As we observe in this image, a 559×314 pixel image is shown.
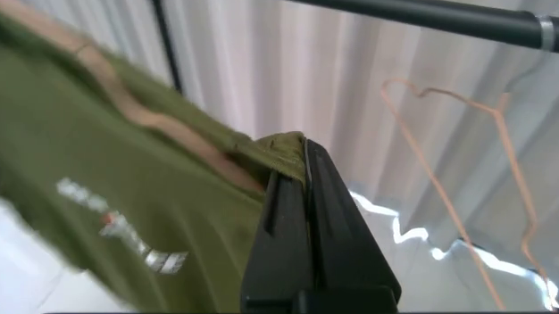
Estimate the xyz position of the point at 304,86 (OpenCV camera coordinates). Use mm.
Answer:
(108, -302, 1225)

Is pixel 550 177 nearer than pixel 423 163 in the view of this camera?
Yes

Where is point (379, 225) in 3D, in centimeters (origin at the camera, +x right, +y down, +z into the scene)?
(45.6, 31.2, 132.6)

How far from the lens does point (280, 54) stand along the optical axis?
1207mm

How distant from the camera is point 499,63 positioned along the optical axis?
75.4 centimetres

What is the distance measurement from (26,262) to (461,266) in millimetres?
1819

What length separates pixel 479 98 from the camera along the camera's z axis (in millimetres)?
841

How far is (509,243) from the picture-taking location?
1.088 meters

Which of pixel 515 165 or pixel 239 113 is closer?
pixel 515 165

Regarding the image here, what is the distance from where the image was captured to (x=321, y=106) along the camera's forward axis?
48.68 inches

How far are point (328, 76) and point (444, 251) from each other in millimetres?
874

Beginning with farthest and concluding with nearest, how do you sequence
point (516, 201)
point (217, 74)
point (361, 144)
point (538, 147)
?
point (217, 74) > point (361, 144) > point (516, 201) > point (538, 147)

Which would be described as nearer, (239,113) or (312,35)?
(312,35)

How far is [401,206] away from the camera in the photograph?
128.0 cm

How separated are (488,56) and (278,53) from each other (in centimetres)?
73.4

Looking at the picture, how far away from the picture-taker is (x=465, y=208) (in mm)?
1044

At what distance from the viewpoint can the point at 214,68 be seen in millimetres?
1435

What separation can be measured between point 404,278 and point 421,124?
61.8 cm

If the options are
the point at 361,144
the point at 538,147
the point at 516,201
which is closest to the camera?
the point at 538,147

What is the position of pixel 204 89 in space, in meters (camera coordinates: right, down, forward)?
(-0.409, -0.367, 1.557)

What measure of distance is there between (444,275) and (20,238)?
1.843 m

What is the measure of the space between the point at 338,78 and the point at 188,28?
2.456 feet

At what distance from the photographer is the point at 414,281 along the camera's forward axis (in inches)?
44.79
